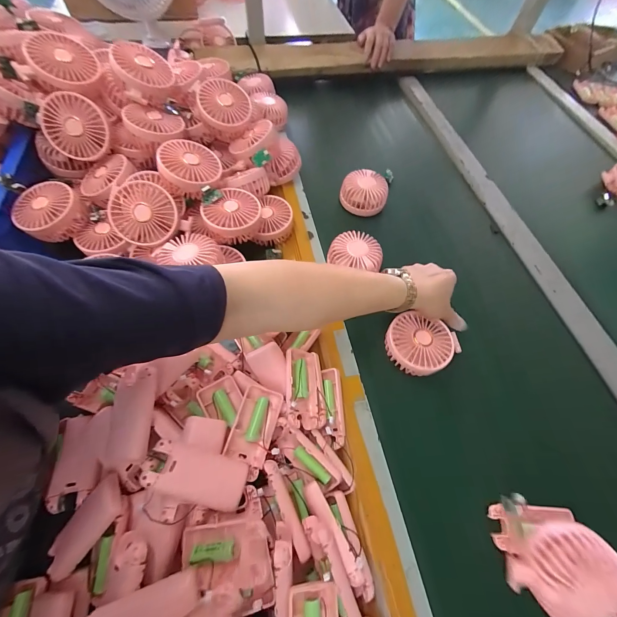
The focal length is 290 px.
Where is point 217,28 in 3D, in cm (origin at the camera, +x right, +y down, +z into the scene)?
(-23.3, -71.4, 73.3)

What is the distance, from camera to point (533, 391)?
1.670 ft

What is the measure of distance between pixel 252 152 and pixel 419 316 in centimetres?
38.9

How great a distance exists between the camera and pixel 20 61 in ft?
1.368

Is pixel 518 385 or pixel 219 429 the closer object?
pixel 219 429

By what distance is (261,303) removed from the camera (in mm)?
278

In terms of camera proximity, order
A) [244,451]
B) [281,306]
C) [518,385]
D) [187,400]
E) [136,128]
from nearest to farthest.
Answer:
1. [281,306]
2. [244,451]
3. [187,400]
4. [136,128]
5. [518,385]

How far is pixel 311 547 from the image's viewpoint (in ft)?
0.945

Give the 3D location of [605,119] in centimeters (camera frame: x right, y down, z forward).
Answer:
(74.0, -47.0, 71.7)

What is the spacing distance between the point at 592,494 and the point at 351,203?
580 mm

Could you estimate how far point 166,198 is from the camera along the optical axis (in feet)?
1.326

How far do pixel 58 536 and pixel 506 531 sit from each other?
47.6 cm

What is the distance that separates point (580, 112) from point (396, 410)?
909 millimetres

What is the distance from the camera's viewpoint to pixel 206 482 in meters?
0.267

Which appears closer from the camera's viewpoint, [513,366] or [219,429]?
[219,429]

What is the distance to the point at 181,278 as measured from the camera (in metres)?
0.241

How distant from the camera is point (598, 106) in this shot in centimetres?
74.2

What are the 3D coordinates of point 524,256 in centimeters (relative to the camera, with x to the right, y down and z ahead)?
(38.6, -9.3, 51.4)

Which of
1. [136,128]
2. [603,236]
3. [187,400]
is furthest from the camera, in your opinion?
[603,236]

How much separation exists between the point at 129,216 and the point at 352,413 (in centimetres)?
40.6

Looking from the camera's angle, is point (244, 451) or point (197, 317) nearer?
point (197, 317)

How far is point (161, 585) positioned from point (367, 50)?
107.3cm

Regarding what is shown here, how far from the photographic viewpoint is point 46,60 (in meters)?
0.415
